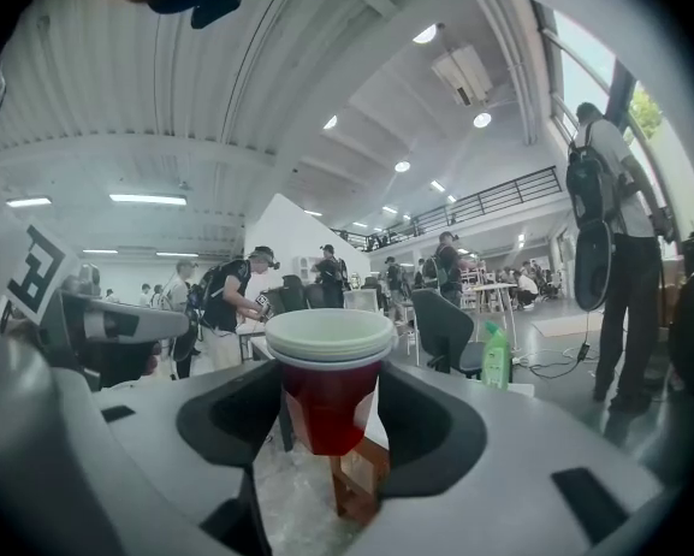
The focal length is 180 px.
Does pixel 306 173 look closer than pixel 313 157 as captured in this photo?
No

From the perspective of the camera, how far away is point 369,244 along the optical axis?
7.870 meters

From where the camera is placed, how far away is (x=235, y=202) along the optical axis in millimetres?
2699

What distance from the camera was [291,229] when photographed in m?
4.209

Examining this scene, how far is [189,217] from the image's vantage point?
271.0cm

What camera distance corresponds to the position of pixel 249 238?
3038 mm

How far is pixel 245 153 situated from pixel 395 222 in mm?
6495

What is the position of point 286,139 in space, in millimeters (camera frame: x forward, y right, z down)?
(1572, -623, -1488)

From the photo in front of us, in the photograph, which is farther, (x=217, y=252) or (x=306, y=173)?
(x=306, y=173)

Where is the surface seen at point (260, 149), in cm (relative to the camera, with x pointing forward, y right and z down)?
(171.6, -100.4, -151.9)

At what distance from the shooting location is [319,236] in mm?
4812

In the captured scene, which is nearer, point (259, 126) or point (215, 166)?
point (259, 126)

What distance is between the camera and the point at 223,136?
1352mm

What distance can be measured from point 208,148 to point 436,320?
2535 mm

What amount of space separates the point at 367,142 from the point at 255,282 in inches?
216.63

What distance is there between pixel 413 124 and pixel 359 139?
68.58 inches

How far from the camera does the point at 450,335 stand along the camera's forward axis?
0.739 m

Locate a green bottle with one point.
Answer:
(496, 356)
